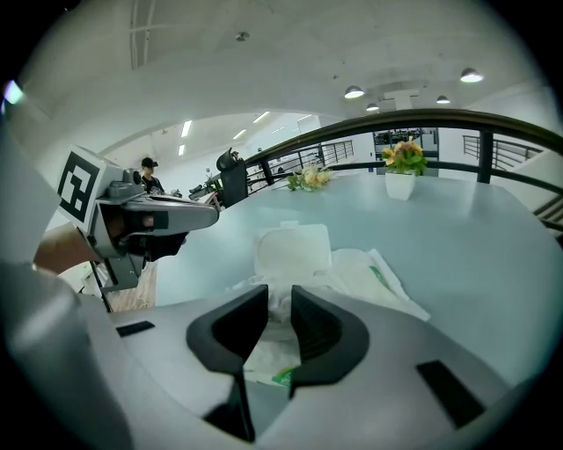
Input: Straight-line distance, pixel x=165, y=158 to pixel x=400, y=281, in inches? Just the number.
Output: 242.2
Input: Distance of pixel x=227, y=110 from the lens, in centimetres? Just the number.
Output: 200.5
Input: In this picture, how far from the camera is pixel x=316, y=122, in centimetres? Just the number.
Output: 408.7
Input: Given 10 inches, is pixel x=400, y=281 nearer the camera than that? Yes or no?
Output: yes
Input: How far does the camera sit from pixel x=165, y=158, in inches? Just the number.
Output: 143.7
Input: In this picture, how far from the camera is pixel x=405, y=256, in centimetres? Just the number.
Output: 14.1
